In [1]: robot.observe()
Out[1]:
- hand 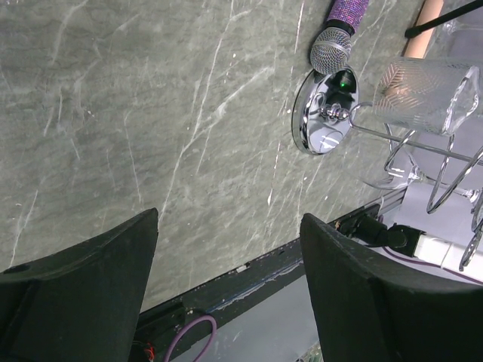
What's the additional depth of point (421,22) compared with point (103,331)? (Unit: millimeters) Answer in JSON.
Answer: {"value_mm": 452}
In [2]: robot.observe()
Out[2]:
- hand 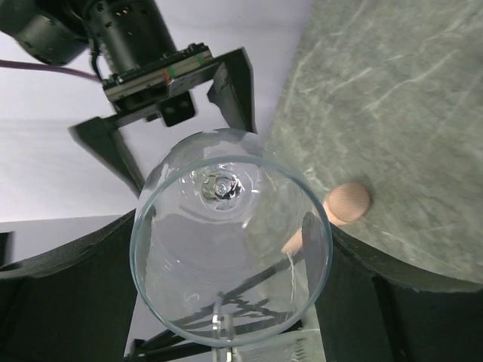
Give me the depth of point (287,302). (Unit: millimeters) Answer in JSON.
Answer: {"value_mm": 110}
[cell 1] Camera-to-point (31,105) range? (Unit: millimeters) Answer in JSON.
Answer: {"value_mm": 224}
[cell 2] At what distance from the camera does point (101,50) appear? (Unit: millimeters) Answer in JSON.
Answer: {"value_mm": 232}
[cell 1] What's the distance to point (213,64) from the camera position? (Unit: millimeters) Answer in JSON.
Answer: {"value_mm": 312}
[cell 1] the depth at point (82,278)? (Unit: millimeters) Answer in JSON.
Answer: {"value_mm": 79}
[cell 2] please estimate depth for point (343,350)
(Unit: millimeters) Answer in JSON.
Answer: {"value_mm": 88}
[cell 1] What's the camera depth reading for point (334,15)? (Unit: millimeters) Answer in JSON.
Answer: {"value_mm": 374}
